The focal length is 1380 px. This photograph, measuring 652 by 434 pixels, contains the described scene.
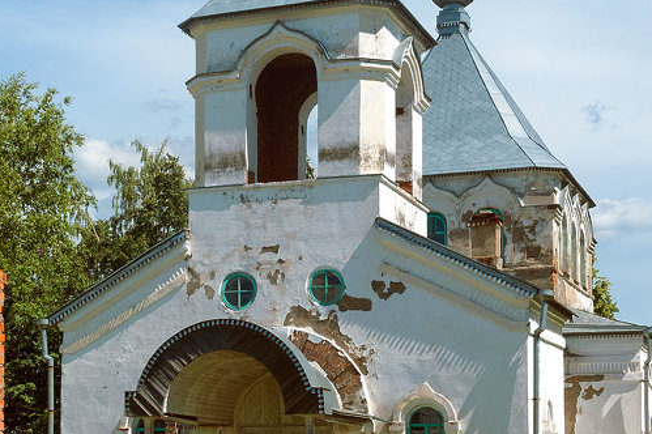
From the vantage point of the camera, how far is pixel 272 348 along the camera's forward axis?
2178 centimetres

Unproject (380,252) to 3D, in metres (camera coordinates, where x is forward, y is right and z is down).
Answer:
(23.18, 0.89, 0.60)

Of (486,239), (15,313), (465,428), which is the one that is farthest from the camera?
(15,313)

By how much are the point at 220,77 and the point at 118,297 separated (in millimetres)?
4275

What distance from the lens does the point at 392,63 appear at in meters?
24.4

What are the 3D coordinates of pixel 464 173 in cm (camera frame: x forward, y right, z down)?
(3088, 299, -95)

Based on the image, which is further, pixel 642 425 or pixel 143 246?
pixel 143 246

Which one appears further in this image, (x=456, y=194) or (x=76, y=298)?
(x=456, y=194)

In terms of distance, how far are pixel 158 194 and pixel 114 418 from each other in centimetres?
1745

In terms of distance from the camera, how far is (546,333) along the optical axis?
23600 millimetres

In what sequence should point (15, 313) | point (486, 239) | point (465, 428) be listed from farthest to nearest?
point (15, 313) > point (486, 239) > point (465, 428)

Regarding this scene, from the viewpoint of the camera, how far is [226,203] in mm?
24079

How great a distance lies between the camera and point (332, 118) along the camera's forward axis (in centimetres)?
2397

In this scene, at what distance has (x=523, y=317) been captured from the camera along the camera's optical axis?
22372mm

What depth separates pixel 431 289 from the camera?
22849 mm

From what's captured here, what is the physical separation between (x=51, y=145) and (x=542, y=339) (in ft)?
63.2

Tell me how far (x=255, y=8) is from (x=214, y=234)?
4.03 m

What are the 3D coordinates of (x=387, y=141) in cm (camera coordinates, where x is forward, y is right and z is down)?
(2417, 104, -129)

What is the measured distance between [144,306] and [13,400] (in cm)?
1351

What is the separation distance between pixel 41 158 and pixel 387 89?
16.8 metres

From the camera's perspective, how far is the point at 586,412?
2636 centimetres

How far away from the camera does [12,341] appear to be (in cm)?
3562

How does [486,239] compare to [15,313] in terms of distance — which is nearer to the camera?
[486,239]
